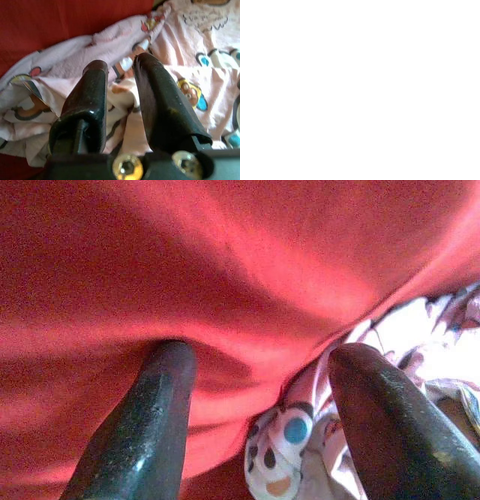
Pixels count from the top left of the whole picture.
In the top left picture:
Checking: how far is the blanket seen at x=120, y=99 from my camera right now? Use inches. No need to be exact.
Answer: 9
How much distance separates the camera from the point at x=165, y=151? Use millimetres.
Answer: 84
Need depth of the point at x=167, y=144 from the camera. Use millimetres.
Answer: 83
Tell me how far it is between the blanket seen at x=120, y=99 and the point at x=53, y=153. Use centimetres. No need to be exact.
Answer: 16
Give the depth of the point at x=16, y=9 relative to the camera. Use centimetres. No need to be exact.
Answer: 27
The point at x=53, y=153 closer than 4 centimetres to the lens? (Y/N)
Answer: N
